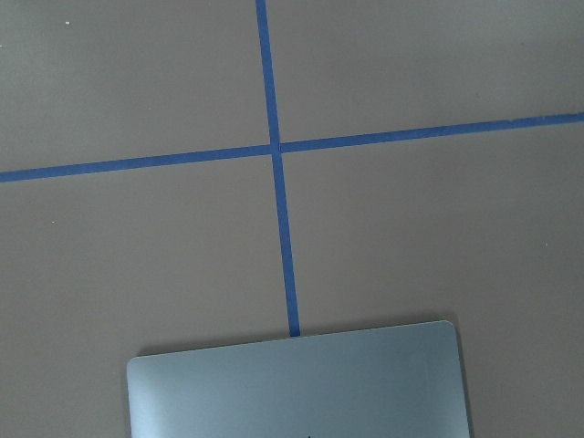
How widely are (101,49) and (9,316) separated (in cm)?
27.5

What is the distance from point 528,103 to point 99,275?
45.3 centimetres

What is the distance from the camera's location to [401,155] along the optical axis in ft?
1.369

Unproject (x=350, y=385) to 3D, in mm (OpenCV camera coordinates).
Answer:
(54, 151, 390)

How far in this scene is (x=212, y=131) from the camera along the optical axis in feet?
1.372

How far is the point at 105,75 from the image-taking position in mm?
422

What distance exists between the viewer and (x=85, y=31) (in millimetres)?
426

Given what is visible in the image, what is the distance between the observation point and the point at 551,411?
39.7 cm

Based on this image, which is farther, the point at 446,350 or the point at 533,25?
the point at 533,25

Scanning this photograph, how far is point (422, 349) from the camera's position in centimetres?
39.3

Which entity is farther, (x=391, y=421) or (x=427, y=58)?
(x=427, y=58)

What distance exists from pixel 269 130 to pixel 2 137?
26.4cm

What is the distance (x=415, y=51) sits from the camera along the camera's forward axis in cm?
42.6

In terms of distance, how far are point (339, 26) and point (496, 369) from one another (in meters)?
0.368

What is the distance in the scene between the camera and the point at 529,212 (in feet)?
1.354

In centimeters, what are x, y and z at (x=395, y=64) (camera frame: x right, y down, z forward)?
(10.3, -15.7, 42.5)

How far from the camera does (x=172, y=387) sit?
39.0 cm

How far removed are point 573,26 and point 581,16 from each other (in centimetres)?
1.4

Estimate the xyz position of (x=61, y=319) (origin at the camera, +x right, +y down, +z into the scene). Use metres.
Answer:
(-0.219, 0.093, 0.402)

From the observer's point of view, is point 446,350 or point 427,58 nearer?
point 446,350

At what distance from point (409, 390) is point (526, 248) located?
177 millimetres
